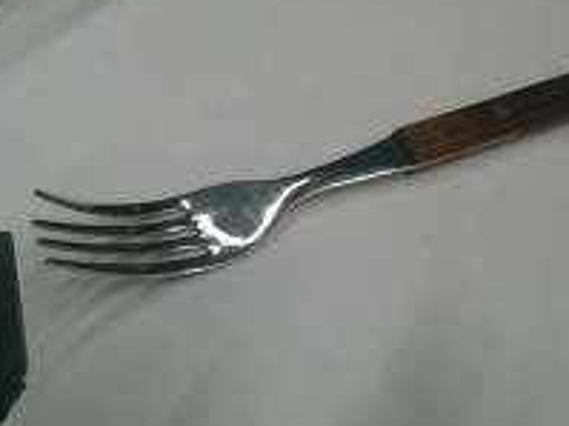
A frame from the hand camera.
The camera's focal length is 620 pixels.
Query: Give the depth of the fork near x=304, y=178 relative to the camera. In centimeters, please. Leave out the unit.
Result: 18
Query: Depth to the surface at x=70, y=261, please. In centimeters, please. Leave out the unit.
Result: 15
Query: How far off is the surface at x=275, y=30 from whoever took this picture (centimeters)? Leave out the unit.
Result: 22
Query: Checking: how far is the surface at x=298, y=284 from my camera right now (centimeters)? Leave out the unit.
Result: 16
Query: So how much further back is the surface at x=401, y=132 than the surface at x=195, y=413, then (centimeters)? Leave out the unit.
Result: 5
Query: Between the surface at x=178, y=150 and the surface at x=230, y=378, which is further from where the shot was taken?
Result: surface at x=178, y=150
